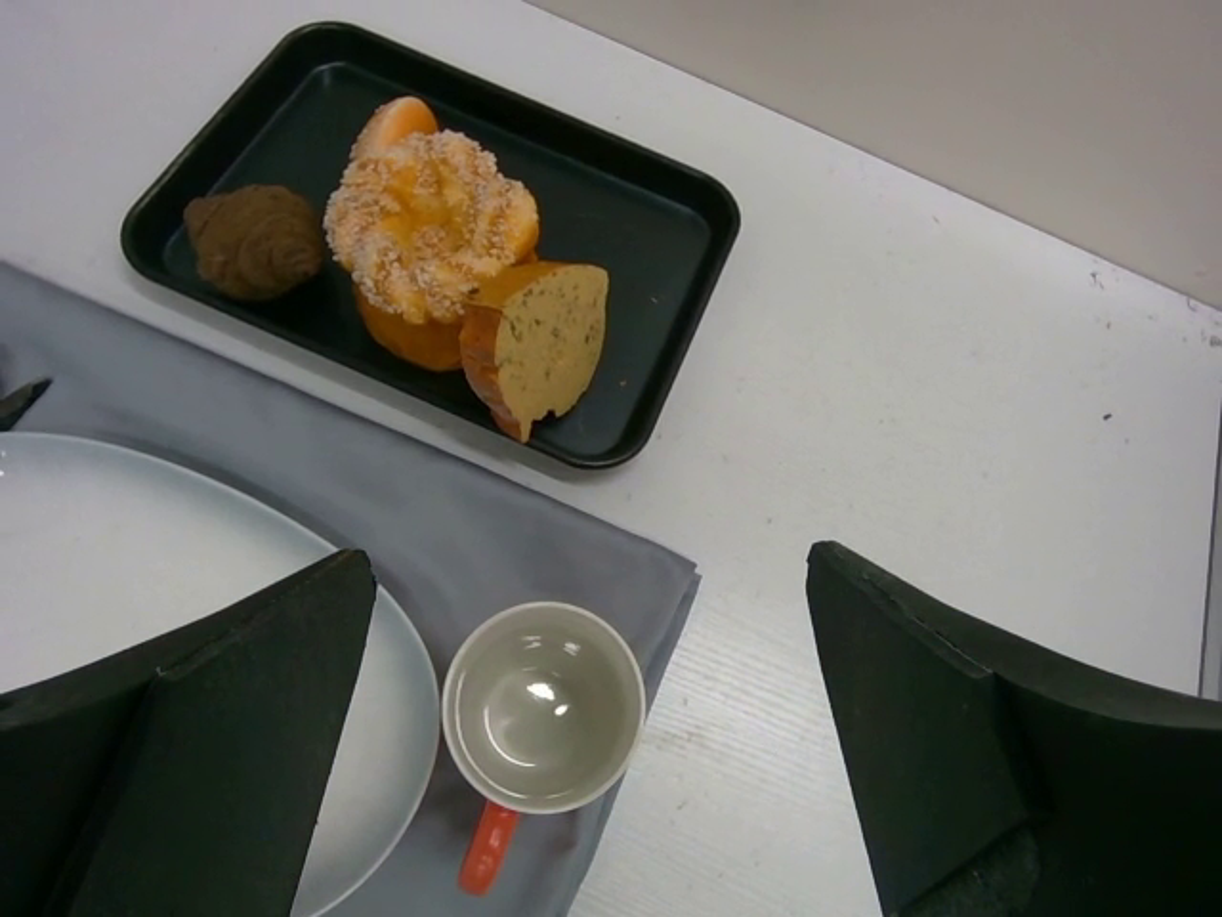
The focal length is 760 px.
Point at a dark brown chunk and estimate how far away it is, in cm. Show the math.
Location: (254, 237)
Opposite edges: (196, 259), (320, 226)
Span in the image = sqrt((320 - 196)^2 + (259 - 226)^2) = 128 px
Actual span ≈ 7.2 cm
Depth = focal length * actual span / span in the image = 760 * 7.2 / 128 = 42.8 cm
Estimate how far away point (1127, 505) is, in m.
0.502
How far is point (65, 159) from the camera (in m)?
0.481
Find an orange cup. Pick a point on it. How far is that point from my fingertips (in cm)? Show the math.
Where the fingertips would meet: at (588, 561), depth ≈ 14.9 cm
Orange cup: at (543, 711), depth ≈ 34.3 cm
Forward = object depth - fingertip depth = 34.3 - 14.9 = 19.4 cm
Right of the fingertips ≈ -2.7 cm
Down from the fingertips ≈ 9.3 cm
Distance = sqrt(forward^2 + right^2 + down^2) = sqrt(19.4^2 + (-2.7)^2 + 9.3^2) = 21.7 cm
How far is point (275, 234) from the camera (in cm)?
41.4
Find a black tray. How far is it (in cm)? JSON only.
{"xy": [632, 211], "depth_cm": 53.3}
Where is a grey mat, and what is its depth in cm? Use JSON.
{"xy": [249, 381], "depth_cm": 43.3}
